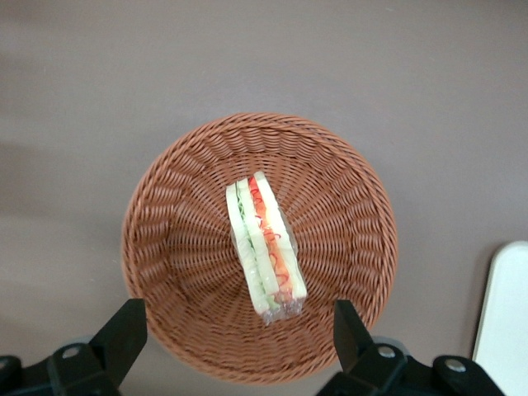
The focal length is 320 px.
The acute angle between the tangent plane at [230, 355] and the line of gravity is 36°.
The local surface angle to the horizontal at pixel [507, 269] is 6°.
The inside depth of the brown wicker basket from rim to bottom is 5 cm.
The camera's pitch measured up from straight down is 3°.
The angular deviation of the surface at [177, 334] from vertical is 35°.
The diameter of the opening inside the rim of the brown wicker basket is 27 cm.
